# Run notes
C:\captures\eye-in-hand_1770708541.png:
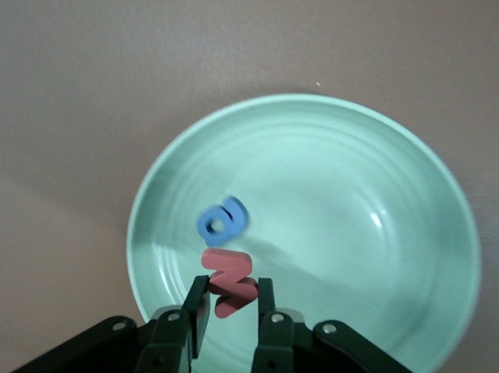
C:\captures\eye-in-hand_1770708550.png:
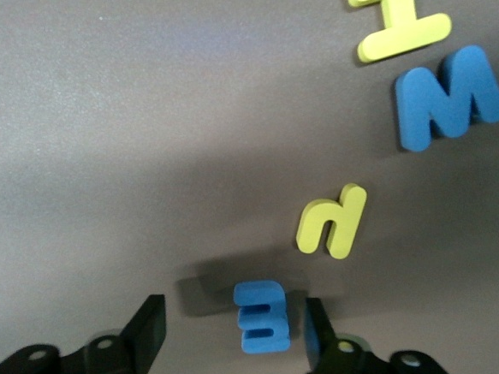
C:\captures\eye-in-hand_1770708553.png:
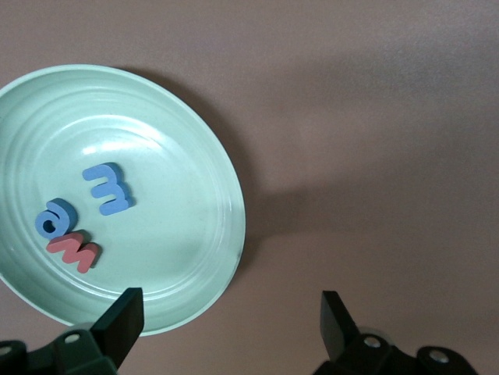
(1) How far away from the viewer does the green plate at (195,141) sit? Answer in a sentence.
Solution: I'd say 0.205 m.
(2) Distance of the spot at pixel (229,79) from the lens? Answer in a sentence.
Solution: It's 0.202 m away.
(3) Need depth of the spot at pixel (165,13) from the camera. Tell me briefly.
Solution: Depth: 0.193 m.
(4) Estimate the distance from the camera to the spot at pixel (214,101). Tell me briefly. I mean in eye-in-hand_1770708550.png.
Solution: Around 0.136 m.
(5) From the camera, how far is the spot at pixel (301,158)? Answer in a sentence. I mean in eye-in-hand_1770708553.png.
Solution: It's 0.215 m away.
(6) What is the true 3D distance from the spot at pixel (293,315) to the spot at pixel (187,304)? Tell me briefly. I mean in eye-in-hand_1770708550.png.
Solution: Best guess: 0.053 m.
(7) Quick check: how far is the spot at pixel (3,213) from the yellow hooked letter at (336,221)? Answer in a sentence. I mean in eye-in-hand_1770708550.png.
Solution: That's roughly 0.151 m.
